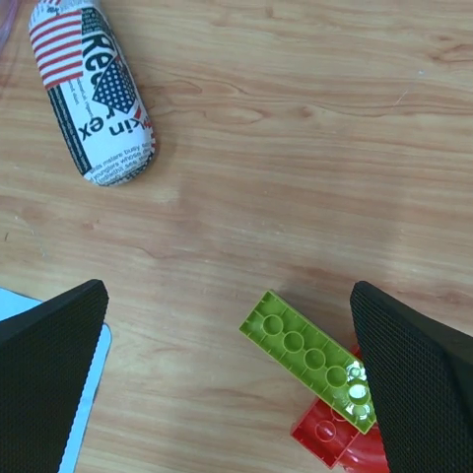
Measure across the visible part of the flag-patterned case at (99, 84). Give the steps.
Real span ≈ 6.1 cm
Edge pixels: (52, 103), (130, 72)
Span in pixels = sqrt((130 - 52)^2 + (103 - 72)^2) = 84 px
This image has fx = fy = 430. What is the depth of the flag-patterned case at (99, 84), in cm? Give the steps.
Distance = focal length * real span / span in pixels = 430 * 6.1 / 84 = 31.2 cm
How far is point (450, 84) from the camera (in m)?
0.288
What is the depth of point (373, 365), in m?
0.123
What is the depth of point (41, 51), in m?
0.309
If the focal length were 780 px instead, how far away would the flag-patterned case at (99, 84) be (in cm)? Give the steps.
Distance = focal length * real span / span in pixels = 780 * 6.1 / 84 = 56.6 cm
